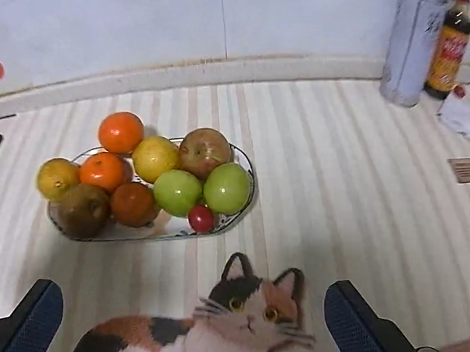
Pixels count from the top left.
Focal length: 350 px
Operator: If the top orange located at (121, 130) were nudged toward the picture's centre line, which way would it travel, left or right? Answer in JSON.
Robot: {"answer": "right"}
Operator: If the camera were level and pointing due south, would the top orange located at (121, 130) be toward the west or east? Answer in JSON.
Robot: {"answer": "east"}
